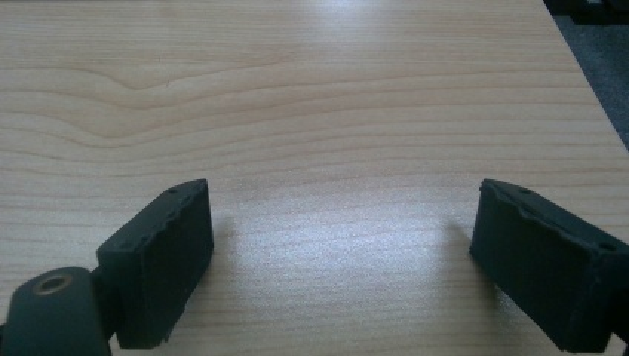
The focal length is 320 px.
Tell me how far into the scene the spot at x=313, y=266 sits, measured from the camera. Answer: ~9.8 centimeters.
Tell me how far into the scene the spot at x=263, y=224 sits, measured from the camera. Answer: ~10.5 centimeters.
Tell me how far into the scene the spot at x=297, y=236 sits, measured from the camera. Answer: ~10.3 centimeters.
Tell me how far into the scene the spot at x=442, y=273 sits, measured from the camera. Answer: ~9.7 centimeters.
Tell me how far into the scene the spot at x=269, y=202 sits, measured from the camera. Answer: ~10.8 centimeters.
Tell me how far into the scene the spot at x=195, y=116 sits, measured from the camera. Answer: ~12.6 centimeters.
